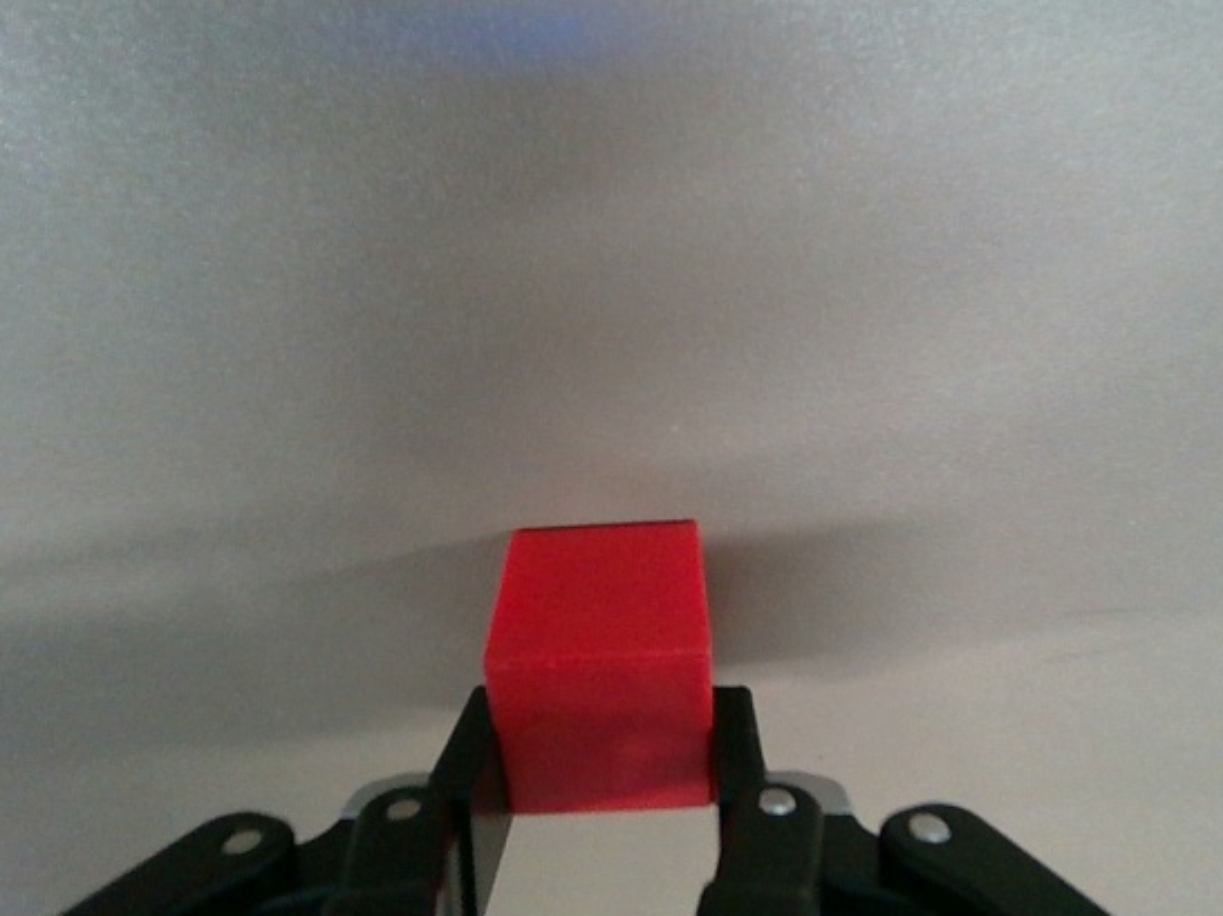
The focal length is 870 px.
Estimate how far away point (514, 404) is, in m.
0.150
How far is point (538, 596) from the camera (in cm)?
14.0
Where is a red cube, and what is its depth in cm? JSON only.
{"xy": [601, 646], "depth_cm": 12.9}
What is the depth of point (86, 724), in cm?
18.1
